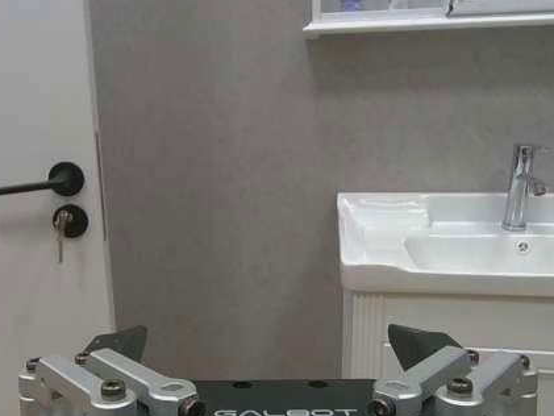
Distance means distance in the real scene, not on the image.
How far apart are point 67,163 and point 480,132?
659 millimetres

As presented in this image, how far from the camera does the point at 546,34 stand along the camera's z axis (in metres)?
0.846

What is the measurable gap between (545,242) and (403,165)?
253 millimetres

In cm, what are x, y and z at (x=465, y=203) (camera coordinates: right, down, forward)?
(31.9, -0.8, 90.1)

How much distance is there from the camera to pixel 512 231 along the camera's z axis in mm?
864

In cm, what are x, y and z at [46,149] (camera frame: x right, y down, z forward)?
(-28.8, -7.3, 62.7)

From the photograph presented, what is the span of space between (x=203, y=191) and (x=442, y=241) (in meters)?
0.417

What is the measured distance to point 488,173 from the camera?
90.1cm

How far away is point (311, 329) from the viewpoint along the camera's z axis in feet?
3.175

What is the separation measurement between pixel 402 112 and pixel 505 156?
188mm

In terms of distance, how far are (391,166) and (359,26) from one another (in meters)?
0.243

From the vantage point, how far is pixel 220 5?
0.867 metres

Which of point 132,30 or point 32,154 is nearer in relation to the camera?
point 32,154

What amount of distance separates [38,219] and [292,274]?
46.8cm

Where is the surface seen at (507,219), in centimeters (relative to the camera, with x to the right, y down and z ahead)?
(37.6, 1.9, 86.8)

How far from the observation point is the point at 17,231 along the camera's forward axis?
64.7cm

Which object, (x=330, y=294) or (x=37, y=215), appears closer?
(x=37, y=215)

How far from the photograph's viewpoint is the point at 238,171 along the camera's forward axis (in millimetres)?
921

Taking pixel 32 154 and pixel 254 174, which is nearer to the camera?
pixel 32 154

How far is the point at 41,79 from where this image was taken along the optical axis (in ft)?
2.048

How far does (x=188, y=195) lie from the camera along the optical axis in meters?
0.933
